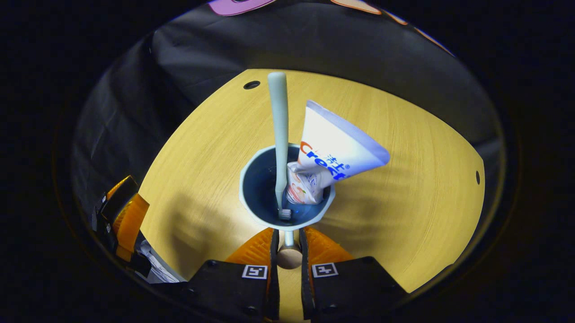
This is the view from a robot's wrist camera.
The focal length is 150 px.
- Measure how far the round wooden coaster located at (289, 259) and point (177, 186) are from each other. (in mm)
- From the round wooden coaster located at (289, 259) to point (177, 186) it is 298 mm.
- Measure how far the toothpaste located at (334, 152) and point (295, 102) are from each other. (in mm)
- From the toothpaste located at (334, 152) to point (295, 102) it is 282 mm.
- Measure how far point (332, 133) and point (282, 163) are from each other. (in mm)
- From point (332, 133) to point (282, 163) it is 54 mm.
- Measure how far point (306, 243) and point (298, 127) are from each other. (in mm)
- From point (306, 243) to point (298, 127) it is 229 mm.
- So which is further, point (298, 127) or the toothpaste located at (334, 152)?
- From the camera's viewpoint, the farther of point (298, 127) and the toothpaste located at (334, 152) is point (298, 127).
